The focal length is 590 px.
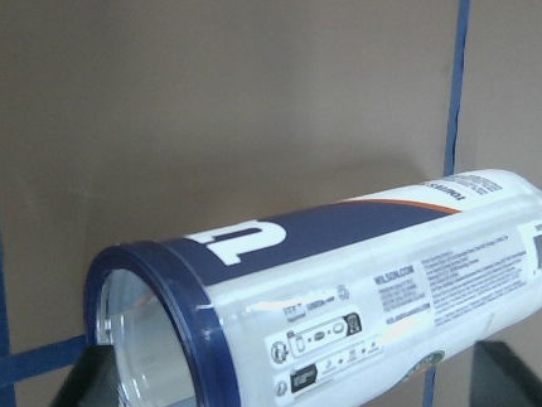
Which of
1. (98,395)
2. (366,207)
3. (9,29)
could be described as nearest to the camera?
(98,395)

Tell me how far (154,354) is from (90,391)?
7.0cm

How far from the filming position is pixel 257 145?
0.236 meters

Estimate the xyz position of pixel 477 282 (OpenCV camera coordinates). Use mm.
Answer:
(77, 30, 223)

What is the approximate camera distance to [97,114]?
191 millimetres

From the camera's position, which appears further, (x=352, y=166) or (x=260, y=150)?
(x=352, y=166)

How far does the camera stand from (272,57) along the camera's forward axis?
0.233m

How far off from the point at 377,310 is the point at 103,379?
0.300 feet

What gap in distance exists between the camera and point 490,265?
0.230 m

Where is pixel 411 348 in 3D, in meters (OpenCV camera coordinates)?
(0.047, 0.049, 0.200)

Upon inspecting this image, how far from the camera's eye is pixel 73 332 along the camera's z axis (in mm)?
200

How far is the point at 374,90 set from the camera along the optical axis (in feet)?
0.903

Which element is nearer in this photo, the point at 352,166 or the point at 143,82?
the point at 143,82

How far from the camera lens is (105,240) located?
201 mm

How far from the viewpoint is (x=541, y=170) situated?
396 mm

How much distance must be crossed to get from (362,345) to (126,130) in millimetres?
104

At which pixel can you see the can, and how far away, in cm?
[367, 315], 18.5 cm
